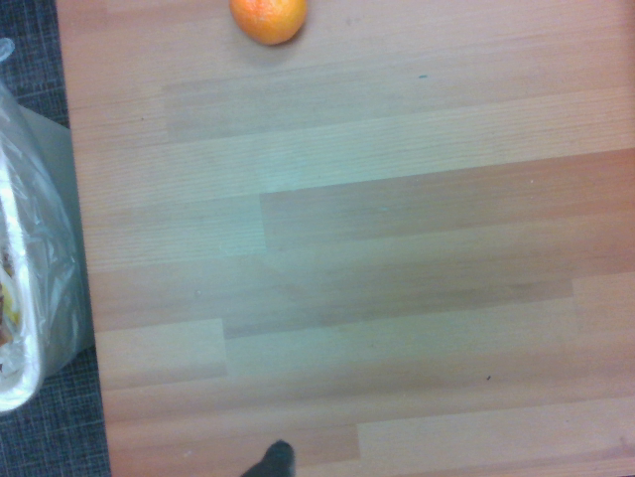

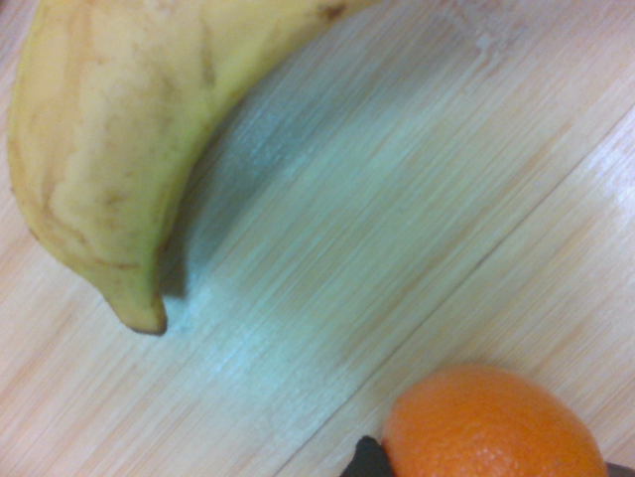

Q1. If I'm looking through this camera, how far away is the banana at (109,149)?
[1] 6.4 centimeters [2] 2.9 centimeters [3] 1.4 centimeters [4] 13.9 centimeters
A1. 4

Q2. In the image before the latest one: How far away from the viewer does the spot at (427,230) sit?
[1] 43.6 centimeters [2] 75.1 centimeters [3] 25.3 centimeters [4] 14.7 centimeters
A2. 1

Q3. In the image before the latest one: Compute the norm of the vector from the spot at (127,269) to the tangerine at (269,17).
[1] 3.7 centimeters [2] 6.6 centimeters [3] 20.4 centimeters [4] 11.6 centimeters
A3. 3

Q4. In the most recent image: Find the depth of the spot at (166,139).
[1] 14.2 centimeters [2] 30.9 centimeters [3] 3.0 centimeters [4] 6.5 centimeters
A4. 1

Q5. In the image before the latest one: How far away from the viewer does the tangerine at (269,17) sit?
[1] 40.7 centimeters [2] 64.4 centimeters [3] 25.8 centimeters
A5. 1

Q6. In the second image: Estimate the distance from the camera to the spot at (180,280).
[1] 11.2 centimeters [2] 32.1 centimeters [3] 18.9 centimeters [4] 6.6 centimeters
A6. 3

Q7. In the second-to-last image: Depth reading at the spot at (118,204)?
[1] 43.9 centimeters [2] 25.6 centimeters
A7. 1

